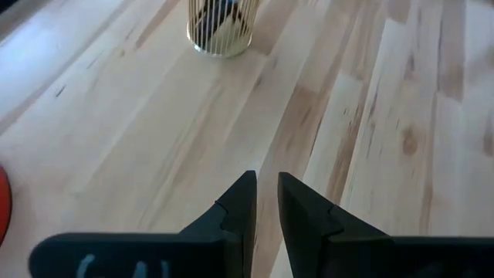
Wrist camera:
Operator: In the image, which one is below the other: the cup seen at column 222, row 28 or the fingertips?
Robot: the fingertips
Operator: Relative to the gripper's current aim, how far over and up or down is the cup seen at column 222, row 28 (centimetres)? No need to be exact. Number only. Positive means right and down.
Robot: [-4, -8]
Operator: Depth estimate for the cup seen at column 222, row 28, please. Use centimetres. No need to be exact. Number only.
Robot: 26
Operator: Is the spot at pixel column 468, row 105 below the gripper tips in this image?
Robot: no
